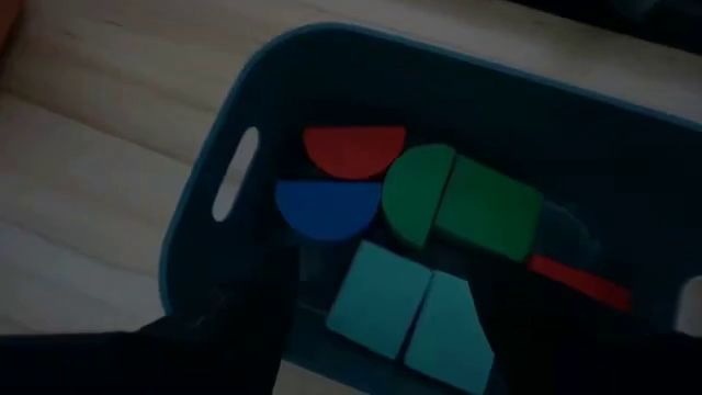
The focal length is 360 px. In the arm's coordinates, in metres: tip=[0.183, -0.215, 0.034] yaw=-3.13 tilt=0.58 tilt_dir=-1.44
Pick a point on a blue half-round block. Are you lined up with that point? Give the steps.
Blue half-round block: at (327, 209)
Where the gripper would land: (388, 264)
Error right in the image: about -0.022 m
Error up in the image: about 0.019 m
Image right, in the arm's axes = (cos(yaw), sin(yaw)) = (cos(-3.13), sin(-3.13)) = (-1.000, -0.012)
Image up, in the arm's axes = (-sin(yaw), cos(yaw)) = (0.012, -1.000)
Move = error right * image right + error up * image up = -0.022 * (-1.000, -0.012) + 0.019 * (0.012, -1.000) = (0.022, -0.019) m
Goal = tip + move = (0.183, -0.215) + (0.022, -0.019) = (0.205, -0.234) m
Distance to move = sqrt(0.022^2 + (-0.019)^2) = 0.029 m
Lined up (within 0.02 m)? 0.029 >= 0.02, so no
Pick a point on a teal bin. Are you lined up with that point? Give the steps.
Teal bin: at (606, 154)
Where the gripper would land: (388, 264)
Error right in the image: about 0.073 m
Error up in the image: about 0.036 m
Image right, in the arm's axes = (cos(yaw), sin(yaw)) = (cos(-3.13), sin(-3.13)) = (-1.000, -0.012)
Image up, in the arm's axes = (-sin(yaw), cos(yaw)) = (0.012, -1.000)
Move = error right * image right + error up * image up = 0.073 * (-1.000, -0.012) + 0.036 * (0.012, -1.000) = (-0.073, -0.037) m
Goal = tip + move = (0.183, -0.215) + (-0.073, -0.037) = (0.110, -0.252) m
Distance to move = sqrt((-0.073)^2 + (-0.037)^2) = 0.082 m
Lined up (within 0.02 m)? 0.082 >= 0.02, so no
